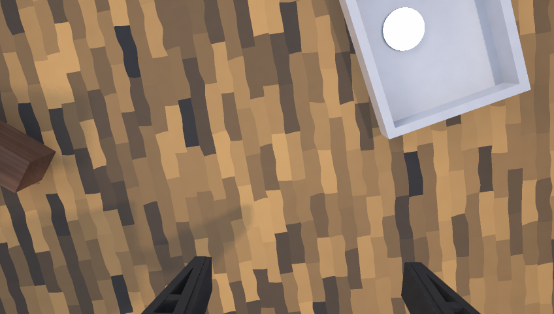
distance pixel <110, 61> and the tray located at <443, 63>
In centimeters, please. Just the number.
21.1
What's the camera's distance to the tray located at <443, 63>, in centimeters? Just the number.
25.3
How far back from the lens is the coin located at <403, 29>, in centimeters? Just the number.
24.7
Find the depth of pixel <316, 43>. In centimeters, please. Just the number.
25.5
